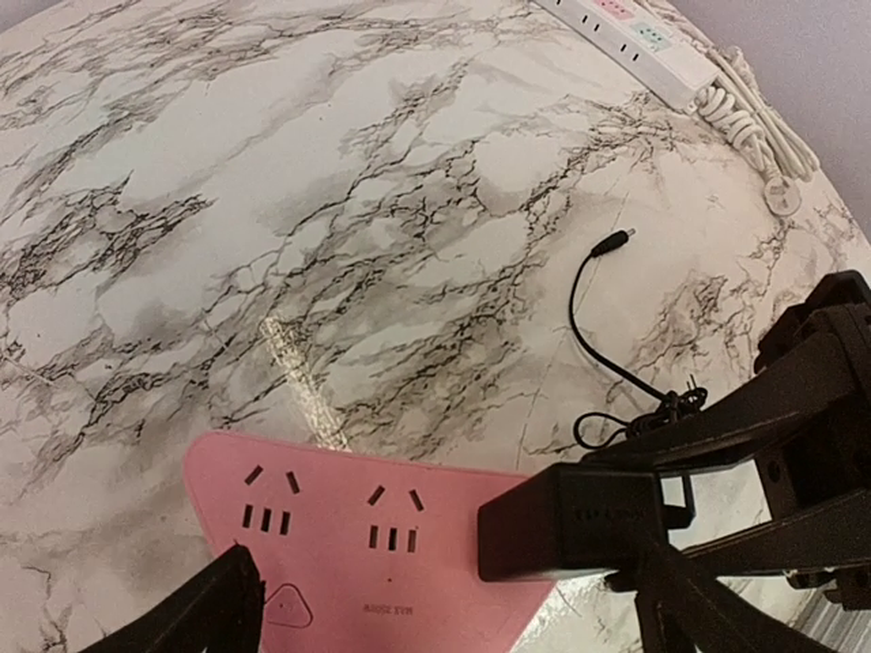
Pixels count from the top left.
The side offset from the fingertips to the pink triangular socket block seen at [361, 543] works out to 2.7 centimetres to the left.
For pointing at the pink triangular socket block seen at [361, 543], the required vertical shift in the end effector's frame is down.
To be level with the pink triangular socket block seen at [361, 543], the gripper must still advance 3.3 centimetres.
